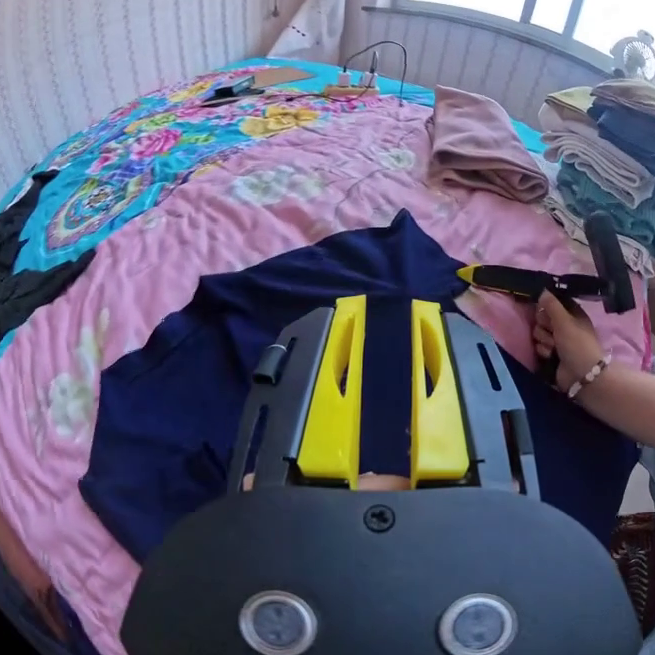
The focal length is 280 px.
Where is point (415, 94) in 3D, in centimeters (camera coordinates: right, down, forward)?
(26.7, -81.7, 73.6)

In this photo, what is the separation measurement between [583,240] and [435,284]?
1.180 ft

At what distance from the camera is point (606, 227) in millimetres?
189

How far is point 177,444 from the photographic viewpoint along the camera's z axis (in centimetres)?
25.6

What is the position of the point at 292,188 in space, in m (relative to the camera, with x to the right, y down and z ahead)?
(-0.066, -0.227, 0.435)

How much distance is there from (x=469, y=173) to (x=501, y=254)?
209 millimetres

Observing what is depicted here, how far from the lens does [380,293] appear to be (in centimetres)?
31.7

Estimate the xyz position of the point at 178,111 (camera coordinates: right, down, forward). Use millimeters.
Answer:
(-570, -711, 742)

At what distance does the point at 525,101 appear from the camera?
2.905ft

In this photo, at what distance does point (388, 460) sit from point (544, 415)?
0.18 metres

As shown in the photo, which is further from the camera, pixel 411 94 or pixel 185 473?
pixel 411 94

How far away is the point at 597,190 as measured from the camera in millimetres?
322

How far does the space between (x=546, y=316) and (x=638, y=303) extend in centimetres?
31.5

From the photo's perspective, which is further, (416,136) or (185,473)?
(416,136)

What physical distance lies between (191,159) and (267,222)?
0.35 m

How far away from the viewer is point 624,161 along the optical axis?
0.812ft

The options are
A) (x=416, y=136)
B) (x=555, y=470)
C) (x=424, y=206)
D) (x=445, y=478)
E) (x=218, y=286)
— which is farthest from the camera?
(x=416, y=136)

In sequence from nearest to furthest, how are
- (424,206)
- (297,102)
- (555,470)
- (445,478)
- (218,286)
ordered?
(445,478), (555,470), (218,286), (424,206), (297,102)

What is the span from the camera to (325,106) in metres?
0.69

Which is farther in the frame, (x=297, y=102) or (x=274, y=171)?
(x=297, y=102)

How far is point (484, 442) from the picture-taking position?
0.06 m

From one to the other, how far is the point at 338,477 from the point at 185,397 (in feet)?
0.88

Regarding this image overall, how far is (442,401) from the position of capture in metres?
0.07
